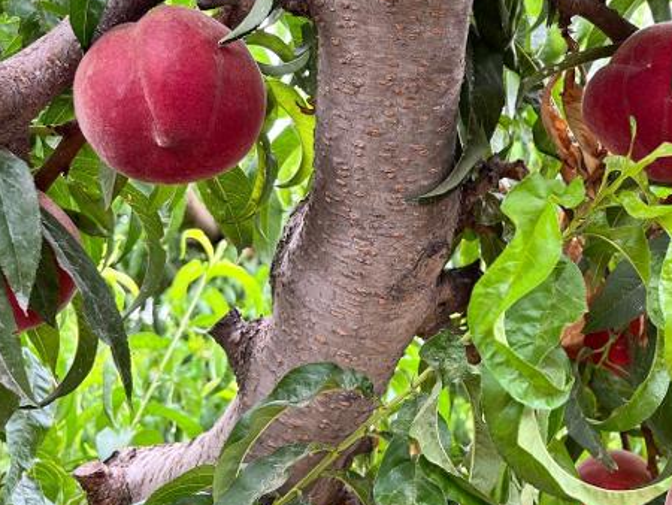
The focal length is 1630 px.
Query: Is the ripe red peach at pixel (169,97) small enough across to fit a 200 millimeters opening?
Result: yes
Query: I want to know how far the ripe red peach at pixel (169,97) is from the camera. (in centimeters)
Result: About 70.1 centimeters from the camera.
